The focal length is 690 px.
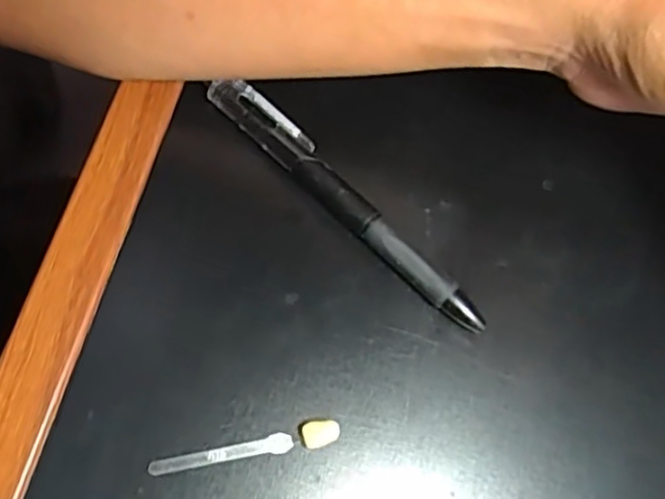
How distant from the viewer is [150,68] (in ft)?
0.810

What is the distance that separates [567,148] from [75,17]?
19.3 centimetres

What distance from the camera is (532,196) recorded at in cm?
27.5

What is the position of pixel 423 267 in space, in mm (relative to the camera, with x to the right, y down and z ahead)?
(31, 6, 247)

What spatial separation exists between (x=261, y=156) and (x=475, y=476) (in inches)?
5.38

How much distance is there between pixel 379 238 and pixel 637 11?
109mm

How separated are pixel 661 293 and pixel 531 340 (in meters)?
0.052

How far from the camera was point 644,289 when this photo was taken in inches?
10.42

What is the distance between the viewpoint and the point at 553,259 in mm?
268

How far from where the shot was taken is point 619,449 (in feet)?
0.801

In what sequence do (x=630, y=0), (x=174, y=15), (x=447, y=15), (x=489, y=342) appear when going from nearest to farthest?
(x=630, y=0) < (x=447, y=15) < (x=174, y=15) < (x=489, y=342)

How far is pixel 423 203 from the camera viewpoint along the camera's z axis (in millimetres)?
271

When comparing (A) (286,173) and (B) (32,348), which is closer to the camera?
(B) (32,348)

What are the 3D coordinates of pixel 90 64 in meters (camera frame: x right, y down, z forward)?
(-0.094, -0.072, 0.253)

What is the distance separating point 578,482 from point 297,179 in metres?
0.140

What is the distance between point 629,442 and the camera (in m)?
0.245

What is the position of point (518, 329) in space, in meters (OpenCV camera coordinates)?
(0.065, 0.028, 0.255)

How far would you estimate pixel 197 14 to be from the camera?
226 mm

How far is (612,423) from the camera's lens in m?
0.247

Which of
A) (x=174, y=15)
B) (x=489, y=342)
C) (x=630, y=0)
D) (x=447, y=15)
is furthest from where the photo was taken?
(x=489, y=342)

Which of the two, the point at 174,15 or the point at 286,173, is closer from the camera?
the point at 174,15

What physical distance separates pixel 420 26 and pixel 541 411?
13.4cm
